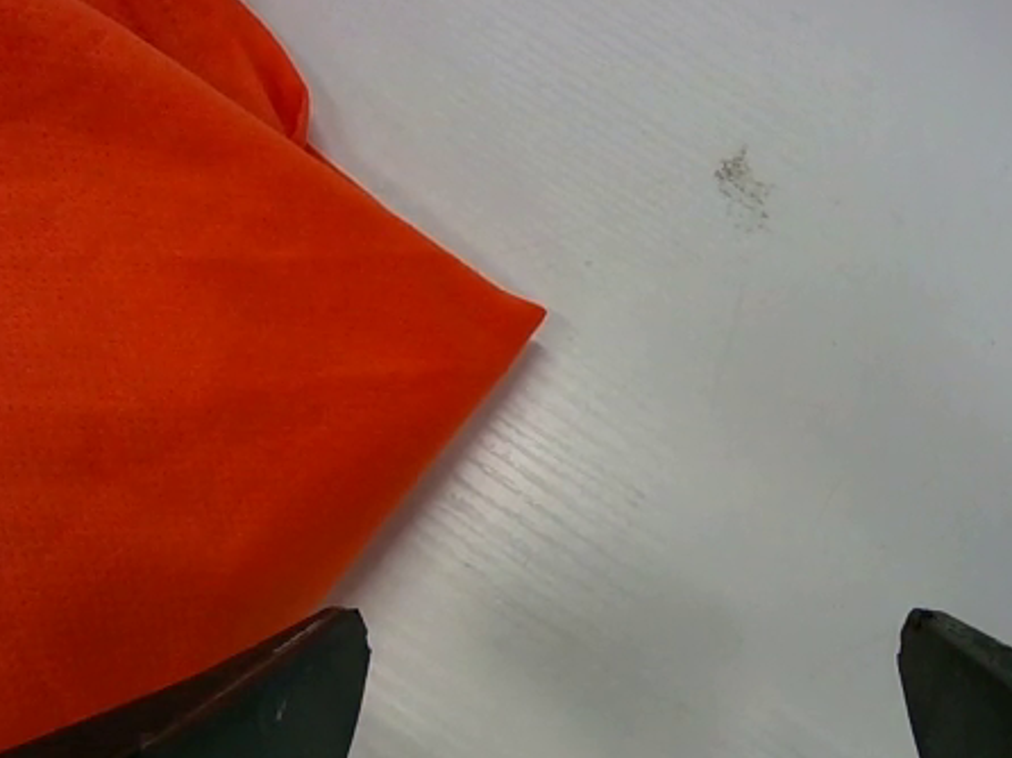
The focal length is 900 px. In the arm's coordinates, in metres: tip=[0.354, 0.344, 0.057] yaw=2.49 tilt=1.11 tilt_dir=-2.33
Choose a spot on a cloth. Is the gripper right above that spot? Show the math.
Cloth: at (189, 359)
Going straight down, the gripper lands at: (587, 653)
Error right in the picture ≈ -0.082 m
Error up in the picture ≈ 0.055 m
Picture right, in the arm's axes = (cos(yaw), sin(yaw)) = (cos(2.49), sin(2.49)) = (-0.795, 0.606)
Picture up, in the arm's axes = (-sin(yaw), cos(yaw)) = (-0.606, -0.795)
Move = error right * picture right + error up * picture up = -0.082 * (-0.795, 0.606) + 0.055 * (-0.606, -0.795) = (0.032, -0.093) m
Target = tip + move = (0.354, 0.344) + (0.032, -0.093) = (0.386, 0.251) m
Distance to move = sqrt(0.032^2 + (-0.093)^2) = 0.098 m
Lined up (within 0.02 m)? 0.098 >= 0.02, so no
